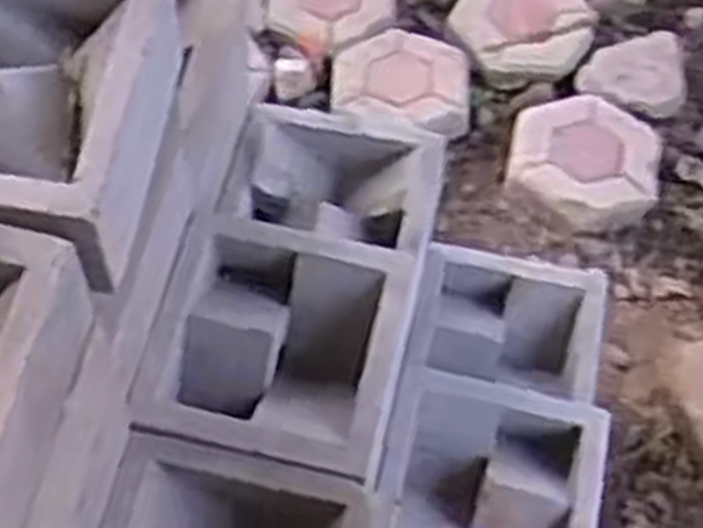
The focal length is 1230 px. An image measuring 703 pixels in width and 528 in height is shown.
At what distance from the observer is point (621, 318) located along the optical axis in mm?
1712

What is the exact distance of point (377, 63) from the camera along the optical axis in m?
1.845

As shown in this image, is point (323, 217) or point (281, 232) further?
point (323, 217)

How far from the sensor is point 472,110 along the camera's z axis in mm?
1848

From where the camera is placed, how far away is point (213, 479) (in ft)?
3.182

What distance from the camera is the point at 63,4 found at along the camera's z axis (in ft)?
2.654

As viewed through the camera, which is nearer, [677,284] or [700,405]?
[700,405]

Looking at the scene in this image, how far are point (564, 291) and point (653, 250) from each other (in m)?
0.421

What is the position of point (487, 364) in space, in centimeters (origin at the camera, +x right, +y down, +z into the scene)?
(14.7, 10.9, 138.1)

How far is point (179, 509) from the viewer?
96.3cm

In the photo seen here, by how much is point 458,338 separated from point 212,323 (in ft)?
1.404

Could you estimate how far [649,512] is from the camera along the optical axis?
1575 millimetres

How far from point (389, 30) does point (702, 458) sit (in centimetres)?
76.2

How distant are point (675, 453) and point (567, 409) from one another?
0.440 metres

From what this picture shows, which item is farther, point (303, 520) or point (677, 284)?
point (677, 284)

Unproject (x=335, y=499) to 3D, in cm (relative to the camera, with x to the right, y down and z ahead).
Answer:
(-1.3, 17.7, 95.0)

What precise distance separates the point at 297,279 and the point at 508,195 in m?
0.791

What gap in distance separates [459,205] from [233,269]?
29.84 inches

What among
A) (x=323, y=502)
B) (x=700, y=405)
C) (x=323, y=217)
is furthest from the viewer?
(x=700, y=405)

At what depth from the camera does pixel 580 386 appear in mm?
1397

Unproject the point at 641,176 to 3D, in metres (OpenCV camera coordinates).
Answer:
(0.419, -0.129, 1.831)

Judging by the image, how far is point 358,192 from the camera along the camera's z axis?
4.078ft

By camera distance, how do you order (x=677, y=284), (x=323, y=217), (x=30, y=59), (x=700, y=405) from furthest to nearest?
(x=677, y=284) → (x=700, y=405) → (x=323, y=217) → (x=30, y=59)
